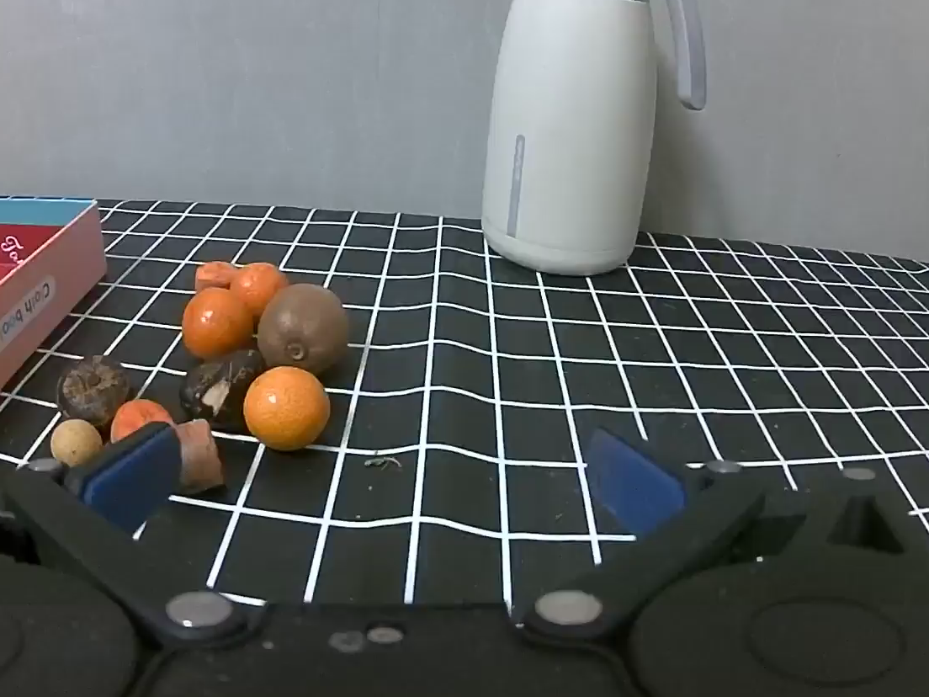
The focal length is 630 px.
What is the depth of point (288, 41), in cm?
55.8
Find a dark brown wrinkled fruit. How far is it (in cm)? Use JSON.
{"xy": [215, 387], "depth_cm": 29.2}
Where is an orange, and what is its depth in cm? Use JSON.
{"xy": [285, 407], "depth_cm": 27.8}
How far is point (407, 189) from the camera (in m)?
0.603
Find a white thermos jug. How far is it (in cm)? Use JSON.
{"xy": [575, 80], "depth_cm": 41.0}
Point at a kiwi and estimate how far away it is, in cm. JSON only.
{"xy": [305, 322], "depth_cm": 33.1}
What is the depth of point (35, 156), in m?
0.645
